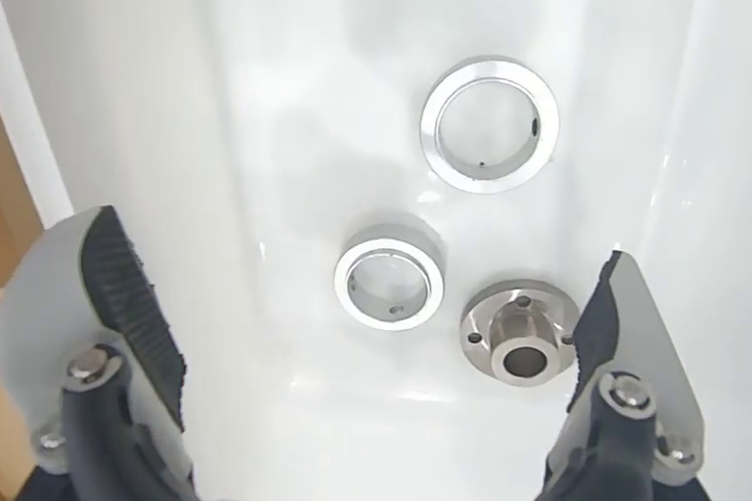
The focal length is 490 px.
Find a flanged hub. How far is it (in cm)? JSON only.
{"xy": [518, 338], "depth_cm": 20.5}
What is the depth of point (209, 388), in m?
0.287
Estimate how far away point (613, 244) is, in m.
0.203
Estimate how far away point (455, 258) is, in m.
0.219
